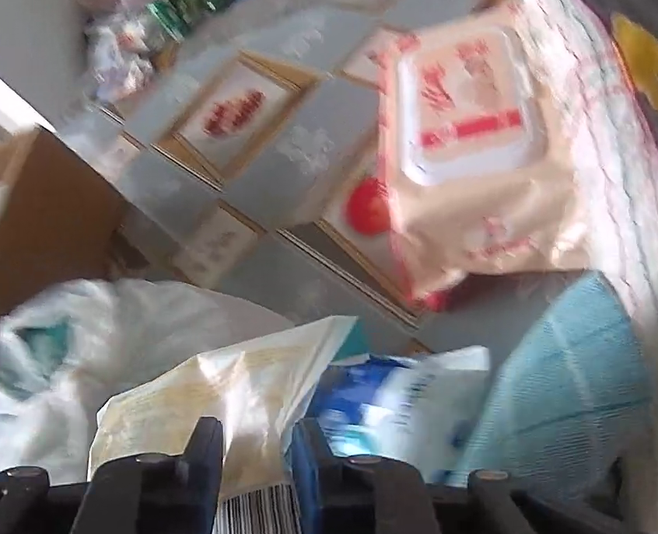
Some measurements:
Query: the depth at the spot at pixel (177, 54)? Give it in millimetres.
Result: ~1690 mm
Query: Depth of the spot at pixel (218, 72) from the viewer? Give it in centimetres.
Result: ~56.4 cm
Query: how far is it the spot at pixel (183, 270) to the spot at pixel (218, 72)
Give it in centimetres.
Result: ~23.9 cm
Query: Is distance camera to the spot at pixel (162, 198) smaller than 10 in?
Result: Nope
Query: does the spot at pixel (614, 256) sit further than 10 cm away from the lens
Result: Yep
